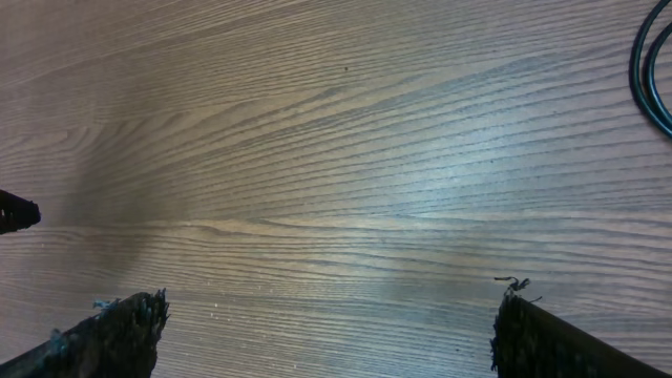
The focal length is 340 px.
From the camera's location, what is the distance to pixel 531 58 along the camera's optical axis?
0.262 metres

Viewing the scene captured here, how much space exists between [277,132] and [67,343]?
0.280m

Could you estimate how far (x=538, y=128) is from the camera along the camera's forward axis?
0.256 meters

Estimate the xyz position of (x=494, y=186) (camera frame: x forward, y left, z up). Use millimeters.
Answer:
(263, -125, 1)

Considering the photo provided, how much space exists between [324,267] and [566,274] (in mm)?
185

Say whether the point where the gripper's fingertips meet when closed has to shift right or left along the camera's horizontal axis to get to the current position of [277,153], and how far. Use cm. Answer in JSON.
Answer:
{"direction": "left", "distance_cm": 5.3}

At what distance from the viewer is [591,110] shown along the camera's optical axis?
0.245 metres

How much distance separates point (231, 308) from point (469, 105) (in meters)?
0.284

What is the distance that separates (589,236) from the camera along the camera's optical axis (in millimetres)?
239

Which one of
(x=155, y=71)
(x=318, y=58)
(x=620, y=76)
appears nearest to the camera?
(x=620, y=76)

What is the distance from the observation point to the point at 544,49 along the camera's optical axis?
0.851 ft

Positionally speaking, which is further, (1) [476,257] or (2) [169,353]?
(2) [169,353]

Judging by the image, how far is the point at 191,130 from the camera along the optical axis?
366 millimetres

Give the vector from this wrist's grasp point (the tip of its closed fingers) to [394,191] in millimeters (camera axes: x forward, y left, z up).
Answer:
(193, -52, 31)

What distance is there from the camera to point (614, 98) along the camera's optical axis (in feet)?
0.793

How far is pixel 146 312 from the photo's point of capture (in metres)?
0.086

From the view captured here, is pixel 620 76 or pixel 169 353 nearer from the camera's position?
pixel 620 76

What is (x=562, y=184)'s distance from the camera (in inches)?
9.75

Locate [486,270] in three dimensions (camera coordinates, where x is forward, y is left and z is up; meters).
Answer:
(0.259, -0.118, -0.063)

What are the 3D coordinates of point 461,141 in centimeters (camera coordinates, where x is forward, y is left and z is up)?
(27.4, -10.4, 3.7)

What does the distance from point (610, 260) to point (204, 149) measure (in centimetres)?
36.2

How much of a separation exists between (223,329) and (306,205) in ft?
0.487

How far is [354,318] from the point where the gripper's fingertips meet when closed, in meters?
0.211

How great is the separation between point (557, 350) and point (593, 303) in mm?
216

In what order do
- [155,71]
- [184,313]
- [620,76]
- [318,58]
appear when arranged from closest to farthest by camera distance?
[620,76]
[318,58]
[184,313]
[155,71]

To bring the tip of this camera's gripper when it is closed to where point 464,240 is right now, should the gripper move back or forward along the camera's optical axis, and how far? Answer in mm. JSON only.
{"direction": "forward", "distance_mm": 172}
